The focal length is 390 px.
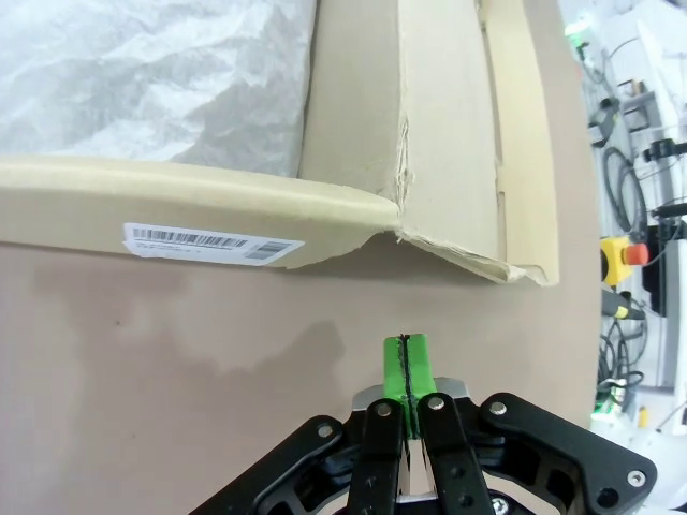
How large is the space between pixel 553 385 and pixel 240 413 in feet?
0.922

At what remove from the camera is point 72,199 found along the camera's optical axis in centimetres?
6.6

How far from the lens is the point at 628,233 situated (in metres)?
0.690

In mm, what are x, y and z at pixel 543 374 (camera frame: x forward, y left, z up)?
(309, -178, -100)

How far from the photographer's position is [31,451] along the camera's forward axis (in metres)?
0.134

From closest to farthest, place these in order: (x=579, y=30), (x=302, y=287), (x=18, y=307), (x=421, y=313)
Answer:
(x=18, y=307), (x=302, y=287), (x=421, y=313), (x=579, y=30)

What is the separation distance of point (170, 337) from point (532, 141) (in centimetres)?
28.7

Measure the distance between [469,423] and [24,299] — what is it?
199 millimetres

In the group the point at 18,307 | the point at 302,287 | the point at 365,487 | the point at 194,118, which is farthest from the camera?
the point at 302,287

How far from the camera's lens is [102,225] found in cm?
9.2

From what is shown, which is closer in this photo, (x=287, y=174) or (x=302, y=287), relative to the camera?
(x=287, y=174)

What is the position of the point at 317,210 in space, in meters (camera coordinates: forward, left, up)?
(0.086, 0.006, 0.012)

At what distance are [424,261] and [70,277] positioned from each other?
210 mm

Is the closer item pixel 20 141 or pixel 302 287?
pixel 20 141

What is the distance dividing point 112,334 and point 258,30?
0.151 meters

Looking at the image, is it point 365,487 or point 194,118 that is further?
point 194,118

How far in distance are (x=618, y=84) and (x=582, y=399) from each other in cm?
86.1

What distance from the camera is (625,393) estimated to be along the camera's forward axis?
520 millimetres

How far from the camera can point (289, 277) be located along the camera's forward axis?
21.0 cm

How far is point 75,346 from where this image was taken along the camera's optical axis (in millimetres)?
155

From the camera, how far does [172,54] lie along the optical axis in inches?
4.14

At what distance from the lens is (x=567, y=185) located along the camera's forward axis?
351 millimetres

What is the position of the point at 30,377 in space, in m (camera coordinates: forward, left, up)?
(0.141, 0.155, -0.056)
